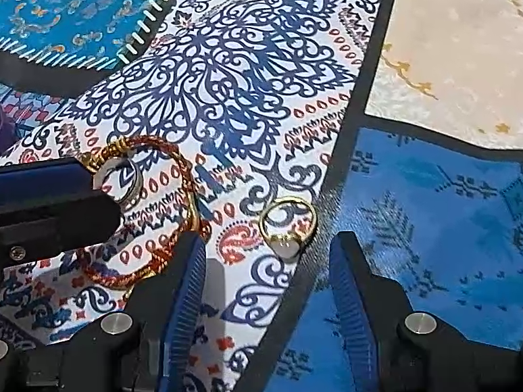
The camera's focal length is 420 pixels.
[INFO] range to the jewelry located at (288, 245): 130 millimeters.
[INFO] breadth of the jewelry located at (288, 245): 19 millimeters.
[INFO] straight-line distance the patchwork bedspread located at (408, 32) to the jewelry located at (288, 245): 132 millimeters.
